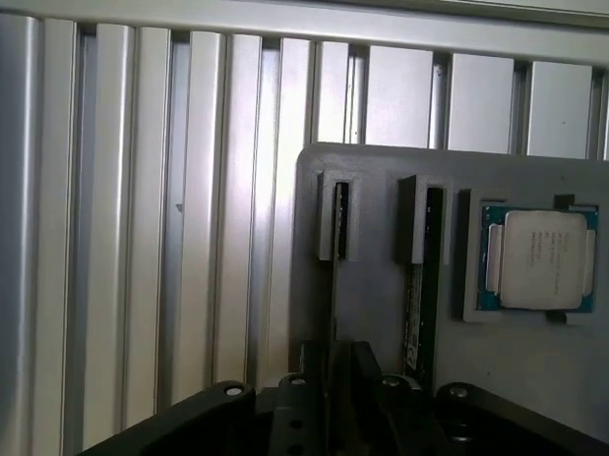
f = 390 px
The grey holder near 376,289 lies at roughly 7in from the camera.
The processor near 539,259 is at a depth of 6in.
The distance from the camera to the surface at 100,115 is 7in.
